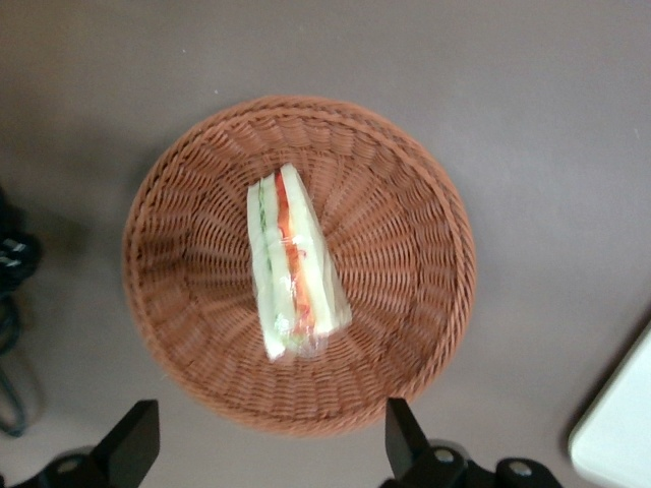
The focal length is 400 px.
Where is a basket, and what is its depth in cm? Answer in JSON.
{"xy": [184, 203], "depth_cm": 34.6}
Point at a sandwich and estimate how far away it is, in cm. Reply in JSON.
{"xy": [290, 264], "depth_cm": 27.8}
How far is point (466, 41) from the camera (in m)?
0.333
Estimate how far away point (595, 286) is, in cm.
37.6
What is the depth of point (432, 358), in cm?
33.7
